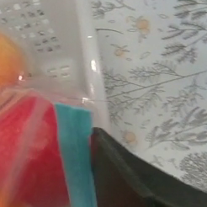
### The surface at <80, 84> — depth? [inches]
14.9 inches

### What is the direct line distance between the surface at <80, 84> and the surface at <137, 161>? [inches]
10.9 inches

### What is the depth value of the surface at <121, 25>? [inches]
15.5 inches

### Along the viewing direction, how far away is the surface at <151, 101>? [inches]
14.2 inches

